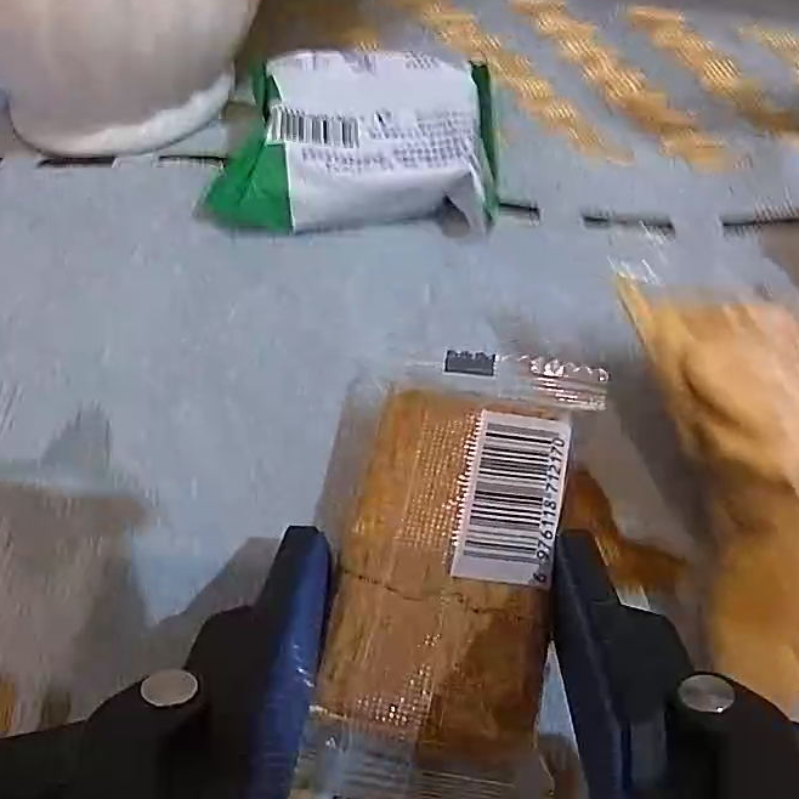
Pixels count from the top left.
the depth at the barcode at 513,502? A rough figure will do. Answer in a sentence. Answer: Along the camera's viewing axis, the barcode at 513,502 is 4 inches out.
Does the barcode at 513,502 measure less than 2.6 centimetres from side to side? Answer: Yes
